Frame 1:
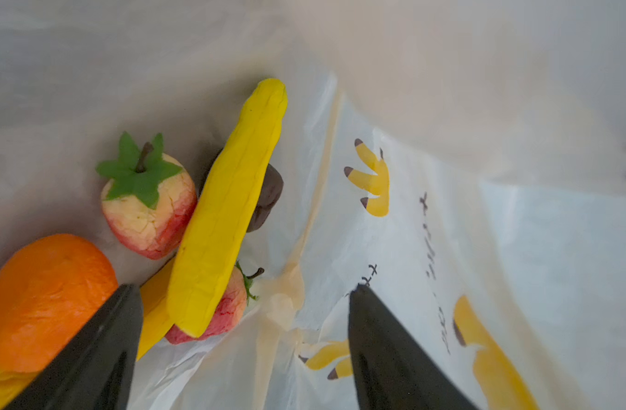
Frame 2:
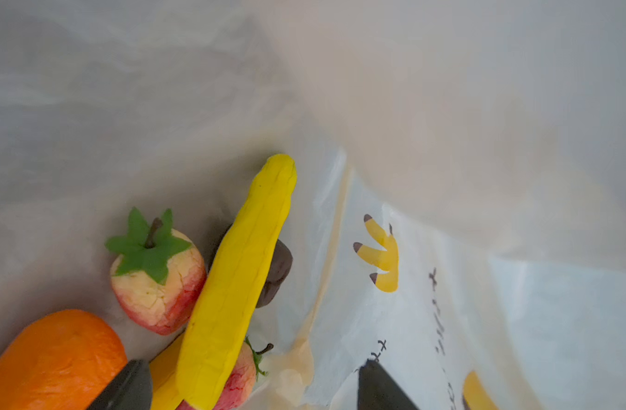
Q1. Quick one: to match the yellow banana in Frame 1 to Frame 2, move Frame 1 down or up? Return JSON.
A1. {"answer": "down"}

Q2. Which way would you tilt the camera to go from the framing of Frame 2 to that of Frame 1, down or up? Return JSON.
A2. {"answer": "down"}

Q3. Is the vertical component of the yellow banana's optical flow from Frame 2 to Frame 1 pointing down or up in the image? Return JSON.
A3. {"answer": "up"}

